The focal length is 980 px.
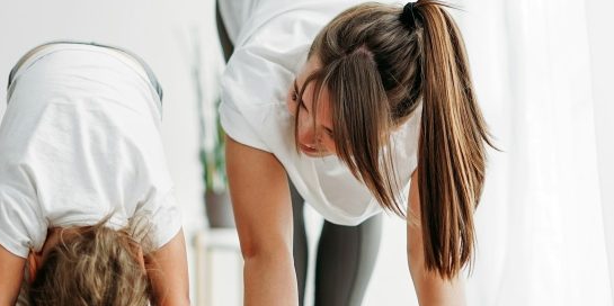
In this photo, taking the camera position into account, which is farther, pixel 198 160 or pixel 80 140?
pixel 198 160

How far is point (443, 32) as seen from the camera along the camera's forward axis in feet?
3.65

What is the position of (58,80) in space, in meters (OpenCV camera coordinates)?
(-0.36, -0.11, 1.40)

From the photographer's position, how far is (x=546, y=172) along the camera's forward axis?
84.2 inches

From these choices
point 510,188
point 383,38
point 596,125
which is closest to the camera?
point 383,38

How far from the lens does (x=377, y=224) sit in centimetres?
171

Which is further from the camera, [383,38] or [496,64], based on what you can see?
[496,64]

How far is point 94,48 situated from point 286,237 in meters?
0.56

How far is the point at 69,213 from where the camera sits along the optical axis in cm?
120

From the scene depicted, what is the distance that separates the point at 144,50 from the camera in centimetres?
305

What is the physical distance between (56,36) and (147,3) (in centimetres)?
30

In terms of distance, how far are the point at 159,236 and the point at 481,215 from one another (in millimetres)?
1345

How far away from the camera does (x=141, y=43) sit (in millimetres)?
3053

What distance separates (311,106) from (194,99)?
2.02 meters

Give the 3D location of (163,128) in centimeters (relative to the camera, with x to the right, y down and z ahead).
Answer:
(-46, -8, 309)

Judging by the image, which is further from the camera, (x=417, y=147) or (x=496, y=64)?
(x=496, y=64)

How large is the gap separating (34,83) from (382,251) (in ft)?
5.76

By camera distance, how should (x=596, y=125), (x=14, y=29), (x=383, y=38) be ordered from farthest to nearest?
(x=14, y=29) → (x=596, y=125) → (x=383, y=38)

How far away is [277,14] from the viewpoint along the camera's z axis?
4.42 feet

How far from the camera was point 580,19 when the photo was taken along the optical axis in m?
1.99

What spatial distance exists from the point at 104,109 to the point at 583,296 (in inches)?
42.5

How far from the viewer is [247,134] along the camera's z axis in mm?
1191

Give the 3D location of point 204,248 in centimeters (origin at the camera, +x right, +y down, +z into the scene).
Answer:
(-28, 26, 267)
